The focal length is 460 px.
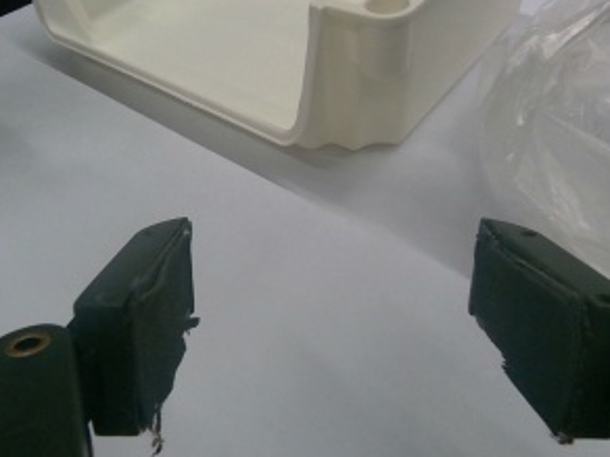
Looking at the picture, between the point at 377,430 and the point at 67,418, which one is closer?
the point at 67,418

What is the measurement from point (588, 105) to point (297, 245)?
122 millimetres

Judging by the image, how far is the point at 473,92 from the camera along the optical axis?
0.817 feet

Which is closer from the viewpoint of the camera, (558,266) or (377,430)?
(558,266)

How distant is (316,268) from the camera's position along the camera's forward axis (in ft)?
0.632

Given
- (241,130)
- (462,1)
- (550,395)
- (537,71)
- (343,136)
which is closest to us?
(550,395)

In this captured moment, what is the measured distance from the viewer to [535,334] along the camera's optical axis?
79mm

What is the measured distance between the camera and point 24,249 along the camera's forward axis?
0.215m

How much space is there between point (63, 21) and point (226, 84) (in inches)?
5.19

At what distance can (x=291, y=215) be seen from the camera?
0.694 ft

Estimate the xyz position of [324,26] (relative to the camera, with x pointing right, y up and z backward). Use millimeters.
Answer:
(7, 74, -165)

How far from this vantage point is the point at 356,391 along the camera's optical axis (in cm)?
16.1

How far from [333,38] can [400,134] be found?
6.9 centimetres

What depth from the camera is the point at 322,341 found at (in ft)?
0.568

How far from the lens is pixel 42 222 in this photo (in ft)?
0.739

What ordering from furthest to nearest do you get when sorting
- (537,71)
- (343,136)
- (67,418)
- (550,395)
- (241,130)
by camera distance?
(241,130), (343,136), (537,71), (550,395), (67,418)

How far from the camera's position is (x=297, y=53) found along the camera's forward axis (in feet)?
0.961

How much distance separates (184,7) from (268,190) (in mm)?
215

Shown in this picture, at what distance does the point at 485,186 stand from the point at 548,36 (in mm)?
74

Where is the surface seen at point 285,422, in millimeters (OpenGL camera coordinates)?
(-7, -67, -157)

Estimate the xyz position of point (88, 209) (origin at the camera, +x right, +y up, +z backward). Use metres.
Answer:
(-0.110, 0.010, -0.228)

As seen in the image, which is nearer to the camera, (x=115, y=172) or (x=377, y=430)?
(x=377, y=430)

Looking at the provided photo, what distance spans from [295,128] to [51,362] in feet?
0.512
